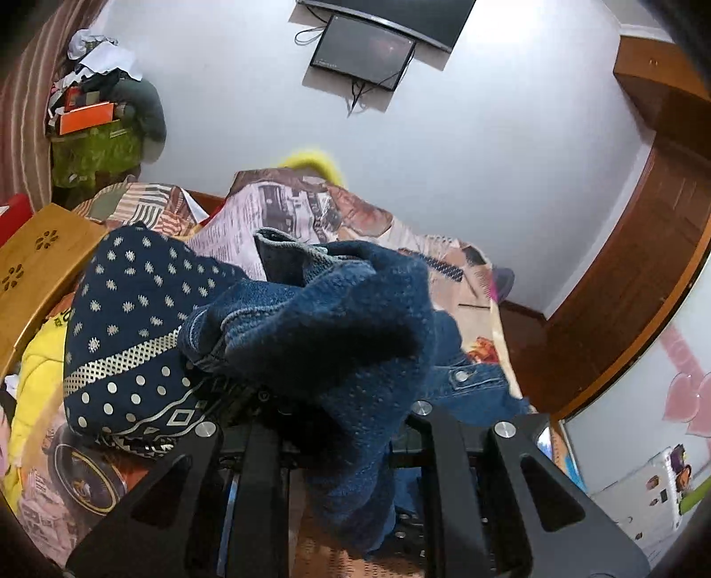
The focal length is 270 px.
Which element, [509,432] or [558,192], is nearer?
[509,432]

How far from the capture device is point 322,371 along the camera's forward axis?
6.6 centimetres

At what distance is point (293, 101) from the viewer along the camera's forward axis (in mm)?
997

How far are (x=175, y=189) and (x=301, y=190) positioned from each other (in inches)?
17.48

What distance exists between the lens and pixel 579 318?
5.036 feet

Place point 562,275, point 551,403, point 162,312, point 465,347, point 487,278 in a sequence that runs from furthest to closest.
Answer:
point 562,275 → point 551,403 → point 487,278 → point 465,347 → point 162,312

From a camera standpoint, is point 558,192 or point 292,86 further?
point 558,192

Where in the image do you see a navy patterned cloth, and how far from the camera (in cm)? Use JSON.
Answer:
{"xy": [133, 338], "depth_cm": 15.8}

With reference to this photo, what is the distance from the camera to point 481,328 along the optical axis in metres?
0.619

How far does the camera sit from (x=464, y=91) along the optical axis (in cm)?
97.4

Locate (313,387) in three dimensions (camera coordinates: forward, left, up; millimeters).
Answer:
(69, 12, -27)

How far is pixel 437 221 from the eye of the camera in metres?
1.421

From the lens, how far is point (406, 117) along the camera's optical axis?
1.068 m

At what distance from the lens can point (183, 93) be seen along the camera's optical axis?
0.869m

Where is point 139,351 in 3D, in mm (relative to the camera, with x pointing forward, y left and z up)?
(156, 166, -49)

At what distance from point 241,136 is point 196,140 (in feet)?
0.829

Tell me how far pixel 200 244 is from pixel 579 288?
230.5cm

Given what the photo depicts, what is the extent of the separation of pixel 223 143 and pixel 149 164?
1.613 ft
